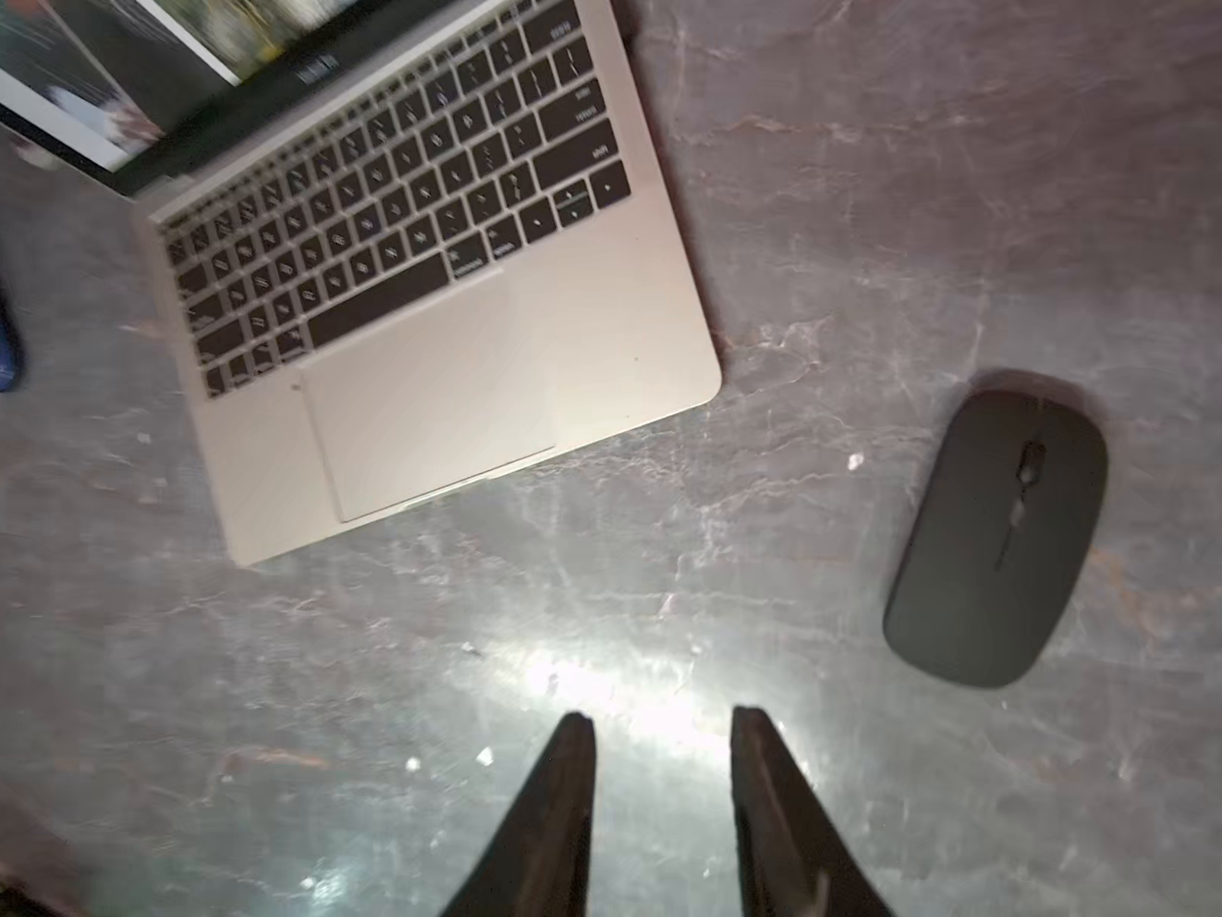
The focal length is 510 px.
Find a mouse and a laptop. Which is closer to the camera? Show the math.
Mouse: at (1019, 472), depth ≈ 20.2 cm
Laptop: at (388, 170), depth ≈ 26.9 cm
Comparison: 20.2 < 26.9
Closer: mouse
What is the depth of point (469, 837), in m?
0.289
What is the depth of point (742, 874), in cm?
9.2
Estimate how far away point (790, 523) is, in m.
0.235
